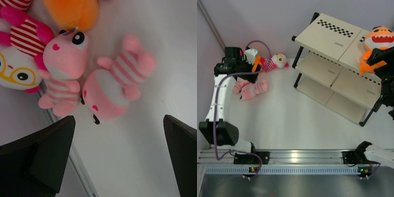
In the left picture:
What is the current distance between the fingertips and the striped doll seen at (13,65)? I need it in centimetres.
=> 32.6
